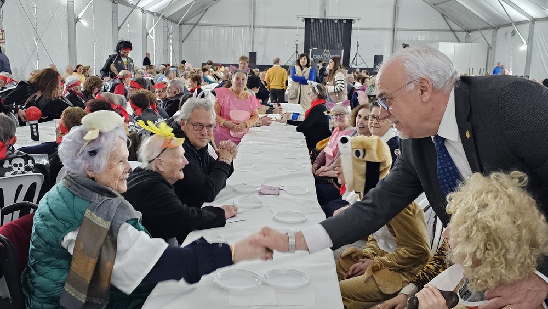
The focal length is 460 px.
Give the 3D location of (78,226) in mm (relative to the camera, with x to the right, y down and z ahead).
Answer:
(-662, 243, 1570)

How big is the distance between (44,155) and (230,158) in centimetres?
131

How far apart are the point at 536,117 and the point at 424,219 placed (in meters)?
1.13

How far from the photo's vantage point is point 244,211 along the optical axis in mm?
2535

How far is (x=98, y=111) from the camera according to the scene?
1800 millimetres

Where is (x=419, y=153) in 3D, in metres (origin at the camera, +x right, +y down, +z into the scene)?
(0.55, 0.00, 1.76)

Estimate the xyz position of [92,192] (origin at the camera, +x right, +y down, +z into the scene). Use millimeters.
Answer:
(-635, 134, 1624)

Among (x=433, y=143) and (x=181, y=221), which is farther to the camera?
(x=181, y=221)

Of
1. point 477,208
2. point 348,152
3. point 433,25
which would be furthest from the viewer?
point 433,25

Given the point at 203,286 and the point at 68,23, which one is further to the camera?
the point at 68,23

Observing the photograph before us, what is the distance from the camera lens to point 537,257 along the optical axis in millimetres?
1360

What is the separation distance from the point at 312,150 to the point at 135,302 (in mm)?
3704

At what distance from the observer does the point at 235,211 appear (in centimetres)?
244

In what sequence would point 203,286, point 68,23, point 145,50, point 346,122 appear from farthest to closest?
point 145,50 > point 68,23 > point 346,122 > point 203,286

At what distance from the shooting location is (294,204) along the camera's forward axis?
2.69m

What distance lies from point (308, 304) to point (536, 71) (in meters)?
18.7

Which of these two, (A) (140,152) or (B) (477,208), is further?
(A) (140,152)

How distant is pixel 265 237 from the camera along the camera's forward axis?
5.59 ft

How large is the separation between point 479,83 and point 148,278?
1291 millimetres

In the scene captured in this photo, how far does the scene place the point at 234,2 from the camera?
22547 mm

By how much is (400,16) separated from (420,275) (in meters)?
22.1

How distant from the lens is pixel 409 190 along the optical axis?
191 centimetres

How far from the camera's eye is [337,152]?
165 inches
